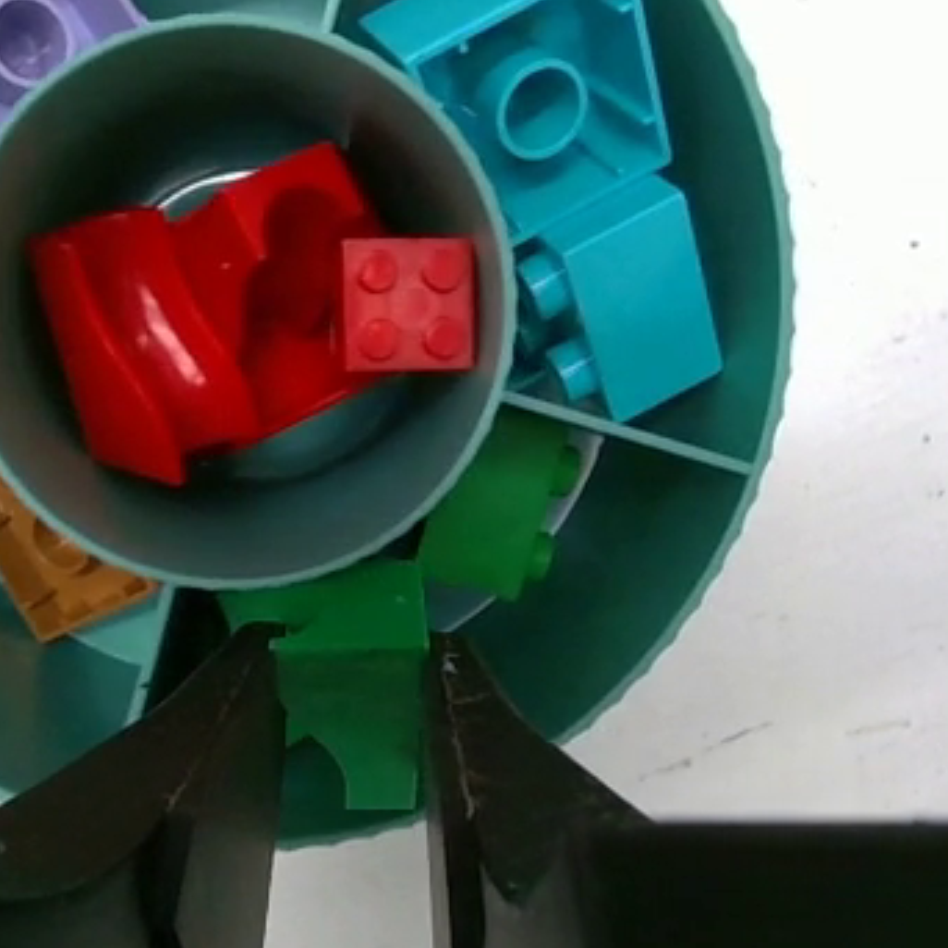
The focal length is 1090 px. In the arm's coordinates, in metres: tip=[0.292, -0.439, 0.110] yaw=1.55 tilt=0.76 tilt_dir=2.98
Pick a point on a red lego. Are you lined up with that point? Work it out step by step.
Red lego: pixel (408, 286)
Spot straight below the gripper: (353, 653)
Gap right in the image ≈ 0.006 m
Gap up in the image ≈ 0.047 m
Image right, in the arm's axes = (cos(yaw), sin(yaw)) = (cos(1.55), sin(1.55)) = (0.021, 1.000)
Image up, in the arm's axes = (-sin(yaw), cos(yaw)) = (-1.000, 0.021)
Move = gap right × image right + gap up × image up = 0.006 × (0.021, 1.000) + 0.047 × (-1.000, 0.021) = (-0.047, 0.007) m
New position = tip + move = (0.292, -0.439) + (-0.047, 0.007) = (0.245, -0.432) m
Distance to move = √((-0.047)² + 0.007²) = 0.048 m
Lined up (within 0.02 m)? 0.048 ≥ 0.02, so no
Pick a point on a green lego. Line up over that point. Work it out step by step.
Green lego: pixel (483, 541)
Spot straight below the gripper: (353, 653)
Gap right in the image ≈ 0.026 m
Gap up in the image ≈ 0.010 m
Image right, in the arm's axes = (cos(yaw), sin(yaw)) = (cos(1.55), sin(1.55)) = (0.021, 1.000)
Image up, in the arm's axes = (-sin(yaw), cos(yaw)) = (-1.000, 0.021)
Move = gap right × image right + gap up × image up = 0.026 × (0.021, 1.000) + 0.010 × (-1.000, 0.021) = (-0.009, 0.026) m
New position = tip + move = (0.292, -0.439) + (-0.009, 0.026) = (0.283, -0.413) m
Distance to move = √((-0.009)² + 0.026²) = 0.028 m
Lined up before moving (within 0.02 m)? 0.028 ≥ 0.02, so no
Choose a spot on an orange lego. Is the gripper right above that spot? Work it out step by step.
Orange lego: pixel (54, 577)
Spot straight below the gripper: (353, 653)
Gap right in the image ≈ -0.049 m
Gap up in the image ≈ 0.002 m
Image right, in the arm's axes = (cos(yaw), sin(yaw)) = (cos(1.55), sin(1.55)) = (0.021, 1.000)
Image up, in the arm's axes = (-sin(yaw), cos(yaw)) = (-1.000, 0.021)
Move = gap right × image right + gap up × image up = -0.049 × (0.021, 1.000) + 0.002 × (-1.000, 0.021) = (-0.003, -0.049) m
New position = tip + move = (0.292, -0.439) + (-0.003, -0.049) = (0.289, -0.488) m
Distance to move = √((-0.003)² + (-0.049)²) = 0.049 m
Lined up (within 0.02 m)? 0.049 ≥ 0.02, so no
